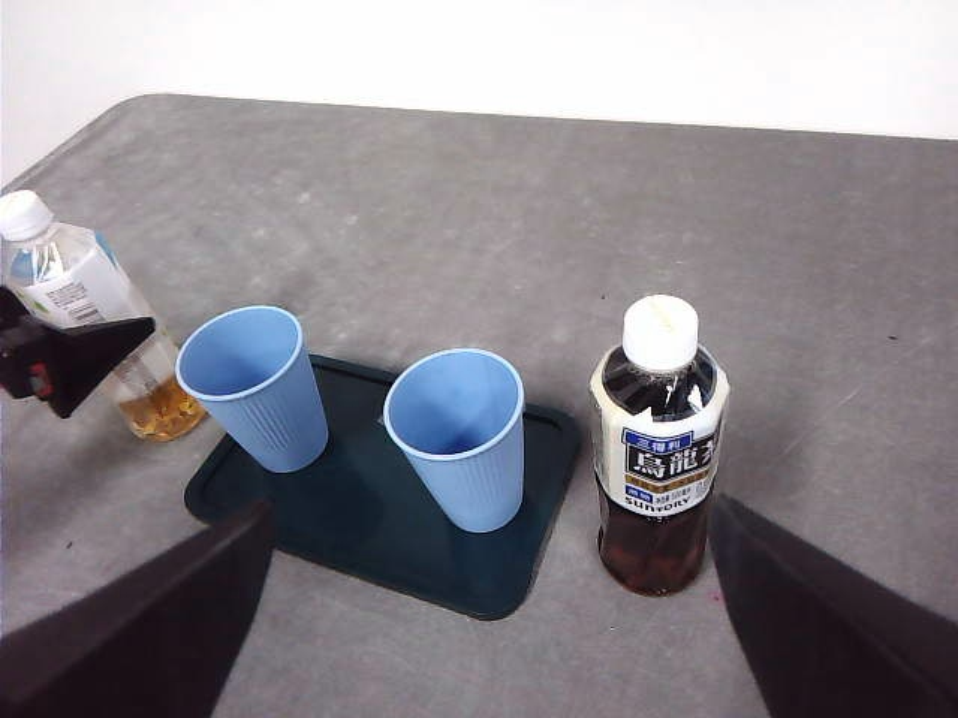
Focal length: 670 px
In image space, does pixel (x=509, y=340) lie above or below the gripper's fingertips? Above
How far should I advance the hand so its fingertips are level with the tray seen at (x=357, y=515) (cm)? 29 centimeters
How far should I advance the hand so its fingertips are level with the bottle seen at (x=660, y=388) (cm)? 16 centimeters
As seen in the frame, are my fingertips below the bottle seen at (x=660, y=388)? Yes
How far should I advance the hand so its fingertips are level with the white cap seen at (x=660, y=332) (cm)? 16 centimeters
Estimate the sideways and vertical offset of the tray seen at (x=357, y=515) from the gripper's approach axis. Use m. 0.09 meters left; 0.20 meters down
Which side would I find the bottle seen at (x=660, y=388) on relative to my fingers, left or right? Right
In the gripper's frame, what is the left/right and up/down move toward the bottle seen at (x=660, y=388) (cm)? 7 centimeters right; 5 centimeters down
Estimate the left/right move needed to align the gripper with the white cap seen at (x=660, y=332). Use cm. 7 centimeters right
